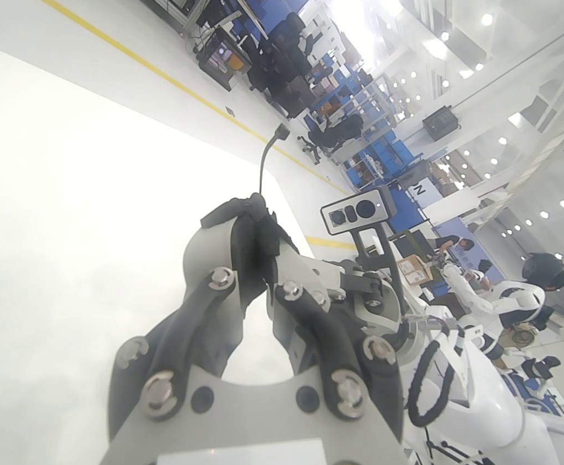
Q: depth of the spot at <314, 170>
Use cm. Round it.
A: 440cm
Q: depth of the spot at <41, 327>
Use cm. Round it.
A: 22cm
Q: depth of the spot at <546, 6>
Use cm. Round it.
A: 481cm
